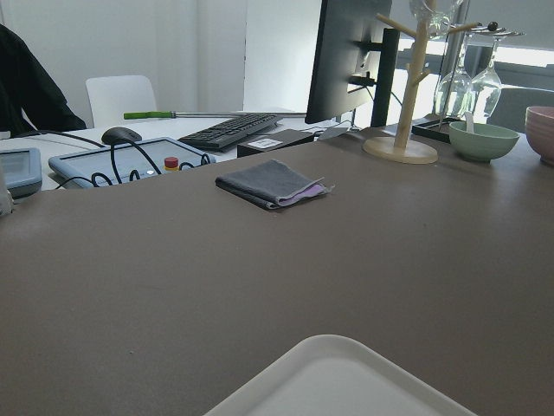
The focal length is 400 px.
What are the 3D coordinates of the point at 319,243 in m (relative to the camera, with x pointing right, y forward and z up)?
(0.049, 0.461, -0.037)

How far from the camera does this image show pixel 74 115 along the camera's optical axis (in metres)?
1.459

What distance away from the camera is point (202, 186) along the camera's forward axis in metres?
0.587

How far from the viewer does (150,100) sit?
2.184m

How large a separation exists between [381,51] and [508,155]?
390mm

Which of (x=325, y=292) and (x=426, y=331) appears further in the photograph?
(x=325, y=292)

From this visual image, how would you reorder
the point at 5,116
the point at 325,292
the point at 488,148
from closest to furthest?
the point at 325,292 → the point at 488,148 → the point at 5,116

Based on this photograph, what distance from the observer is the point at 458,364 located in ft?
0.997

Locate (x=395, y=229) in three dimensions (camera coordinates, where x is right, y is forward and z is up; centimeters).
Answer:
(14.9, 51.0, -2.4)

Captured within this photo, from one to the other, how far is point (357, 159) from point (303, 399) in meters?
0.575

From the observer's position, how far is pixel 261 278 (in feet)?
1.271

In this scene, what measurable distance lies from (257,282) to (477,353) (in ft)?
0.633

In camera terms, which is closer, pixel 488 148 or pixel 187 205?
pixel 187 205

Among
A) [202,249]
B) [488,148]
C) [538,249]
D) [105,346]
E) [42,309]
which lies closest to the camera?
[105,346]

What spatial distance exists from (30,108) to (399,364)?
1468 mm

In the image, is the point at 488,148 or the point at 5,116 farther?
the point at 5,116

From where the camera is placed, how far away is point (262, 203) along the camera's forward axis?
53.4 centimetres

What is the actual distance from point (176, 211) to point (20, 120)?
1091 millimetres

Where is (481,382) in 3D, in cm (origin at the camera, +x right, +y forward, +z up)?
(14.7, 28.9, -12.4)

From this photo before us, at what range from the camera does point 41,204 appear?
49.1cm

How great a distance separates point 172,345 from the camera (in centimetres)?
30.0

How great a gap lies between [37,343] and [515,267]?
464mm

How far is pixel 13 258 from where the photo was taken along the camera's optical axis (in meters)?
0.385
